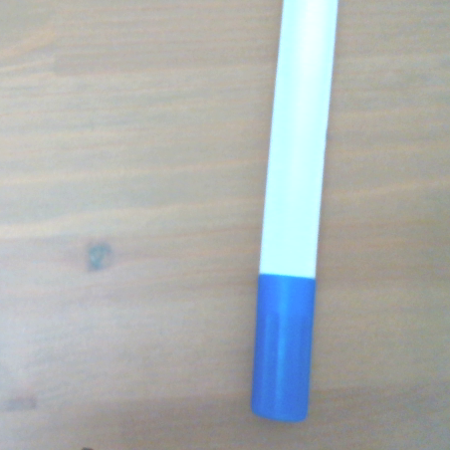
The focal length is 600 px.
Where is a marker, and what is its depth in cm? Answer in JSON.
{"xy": [300, 150], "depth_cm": 16.6}
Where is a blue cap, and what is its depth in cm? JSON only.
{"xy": [283, 349], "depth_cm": 16.0}
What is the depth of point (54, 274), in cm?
17.4
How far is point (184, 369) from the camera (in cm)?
17.1
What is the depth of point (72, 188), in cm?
17.8
